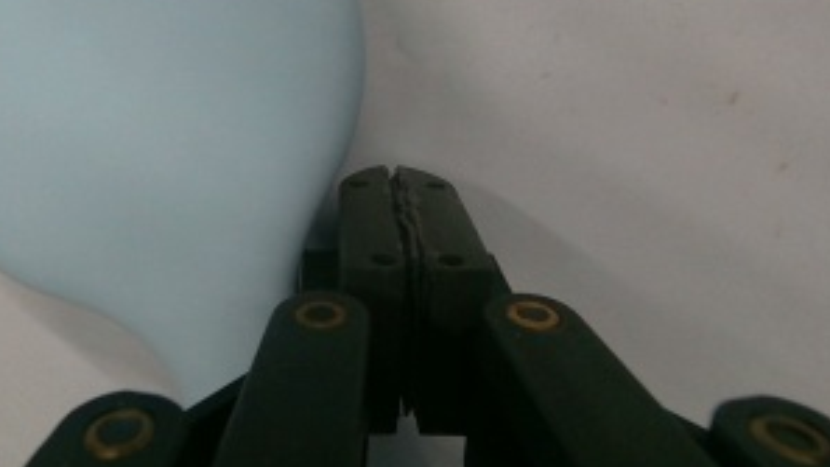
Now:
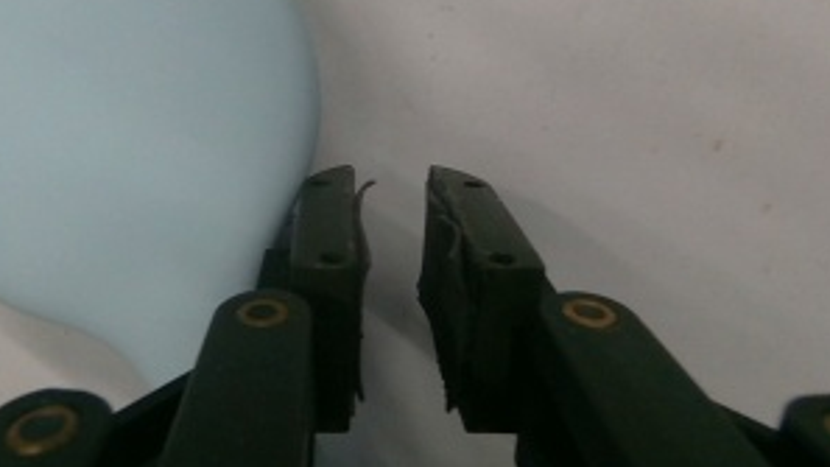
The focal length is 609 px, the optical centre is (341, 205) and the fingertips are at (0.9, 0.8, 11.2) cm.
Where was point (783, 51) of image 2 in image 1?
out of view
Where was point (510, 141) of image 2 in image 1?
[509, 88]
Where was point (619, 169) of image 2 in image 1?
[625, 121]
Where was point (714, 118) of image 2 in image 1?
[730, 67]
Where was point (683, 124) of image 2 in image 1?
[697, 73]
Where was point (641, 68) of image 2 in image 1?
[655, 11]
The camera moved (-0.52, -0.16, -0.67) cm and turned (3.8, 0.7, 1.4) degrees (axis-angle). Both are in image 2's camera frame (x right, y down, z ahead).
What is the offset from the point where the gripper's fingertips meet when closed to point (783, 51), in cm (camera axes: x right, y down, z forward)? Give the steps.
In image 1: out of view, so can't triangulate
Estimated depth ≈ 11.7 cm
Right of the camera = (x - centre x) · depth / focal length = (783 - 341) · 11.7 / 609 = 8.5 cm
Down from the camera = (y - centre y) · depth / focal length = (51 - 205) · 11.7 / 609 = -3.0 cm
From the fingertips = (right, down, depth) - fingertips = (8.5, -3.0, 11.7) - (0.9, 0.8, 11.2) = (7.6, -3.8, 0.5) cm
Between the fingers? no
